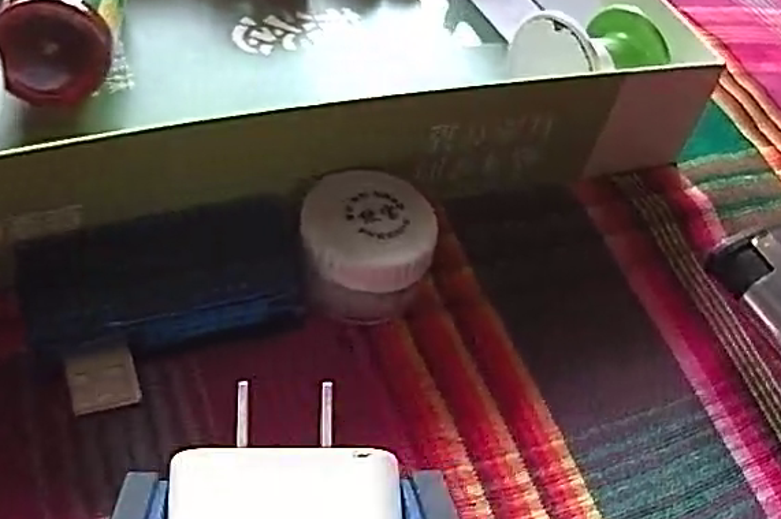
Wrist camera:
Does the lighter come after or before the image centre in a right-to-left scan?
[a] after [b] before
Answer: b
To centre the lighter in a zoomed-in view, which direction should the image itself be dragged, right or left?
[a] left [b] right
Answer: a
